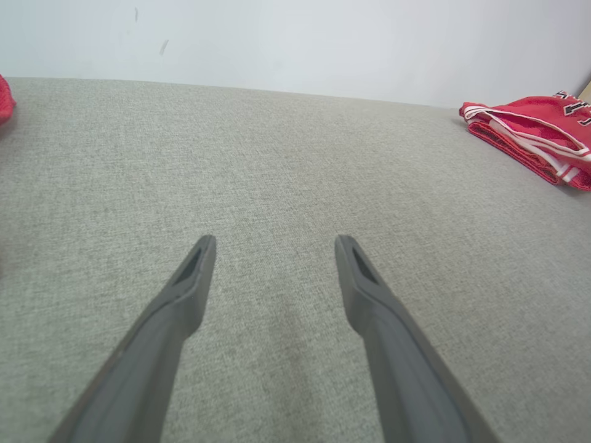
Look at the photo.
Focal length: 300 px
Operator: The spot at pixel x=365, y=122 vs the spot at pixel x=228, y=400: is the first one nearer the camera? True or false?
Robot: false
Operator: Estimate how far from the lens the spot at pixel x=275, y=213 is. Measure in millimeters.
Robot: 168mm
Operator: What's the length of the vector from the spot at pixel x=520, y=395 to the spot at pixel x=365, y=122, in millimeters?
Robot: 261mm
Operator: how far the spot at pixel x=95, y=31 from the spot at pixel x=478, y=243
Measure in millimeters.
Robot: 454mm
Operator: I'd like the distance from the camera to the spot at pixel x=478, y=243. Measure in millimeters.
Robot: 205mm
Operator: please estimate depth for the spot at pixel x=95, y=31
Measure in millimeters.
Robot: 336mm
